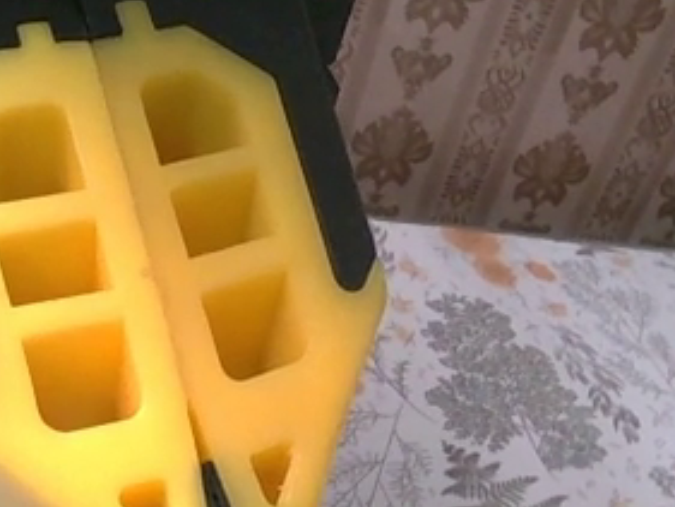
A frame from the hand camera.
Looking at pixel (640,68) and pixel (407,500), the camera sits closer to pixel (407,500).
Between pixel (154,294) and pixel (620,159), the one that comes first in depth is pixel (154,294).
Of pixel (515,61) and pixel (251,51), the one with the larger depth is pixel (515,61).
Pixel (640,114) sits 798 millimetres from the camera.
